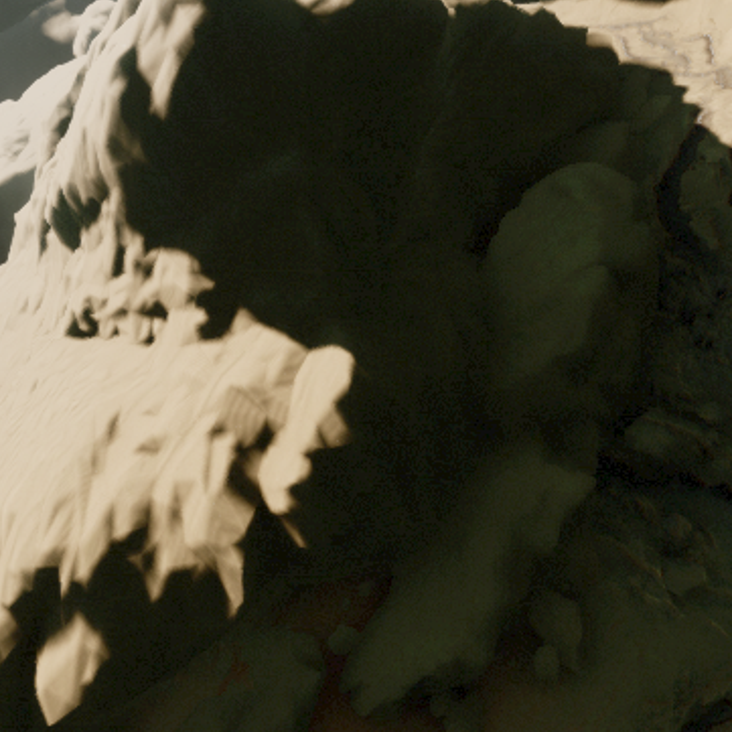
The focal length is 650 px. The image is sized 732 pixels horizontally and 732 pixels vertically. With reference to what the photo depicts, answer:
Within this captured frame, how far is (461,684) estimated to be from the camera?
11.2m

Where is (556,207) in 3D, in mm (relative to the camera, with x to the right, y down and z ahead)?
(4451, -3836, 15463)

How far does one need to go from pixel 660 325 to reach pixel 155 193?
10568 millimetres

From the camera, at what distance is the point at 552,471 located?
40.1 ft

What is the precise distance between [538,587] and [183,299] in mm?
7971

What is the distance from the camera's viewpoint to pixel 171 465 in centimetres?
1090

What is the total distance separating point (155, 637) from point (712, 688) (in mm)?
8107

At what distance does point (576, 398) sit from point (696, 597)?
11.8 feet

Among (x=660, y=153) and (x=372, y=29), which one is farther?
(x=660, y=153)

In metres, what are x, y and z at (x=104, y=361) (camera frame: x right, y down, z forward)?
(-5.48, -0.13, 13.16)

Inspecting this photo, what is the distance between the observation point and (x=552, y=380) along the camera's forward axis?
41.9ft

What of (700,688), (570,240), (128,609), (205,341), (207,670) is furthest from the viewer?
(570,240)

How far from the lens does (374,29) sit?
11.2 metres

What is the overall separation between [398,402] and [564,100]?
12718 millimetres

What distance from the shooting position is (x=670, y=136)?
17.7 meters

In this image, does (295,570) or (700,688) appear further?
(295,570)

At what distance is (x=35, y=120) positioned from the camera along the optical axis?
46.2 m

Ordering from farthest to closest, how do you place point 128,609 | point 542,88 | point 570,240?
point 542,88, point 570,240, point 128,609

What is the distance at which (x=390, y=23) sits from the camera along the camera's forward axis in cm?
1138

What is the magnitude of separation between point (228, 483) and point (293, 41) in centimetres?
758

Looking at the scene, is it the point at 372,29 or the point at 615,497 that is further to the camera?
the point at 615,497

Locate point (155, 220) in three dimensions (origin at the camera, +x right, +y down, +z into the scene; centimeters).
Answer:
(-428, -297, 1246)

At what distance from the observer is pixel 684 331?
1349 centimetres
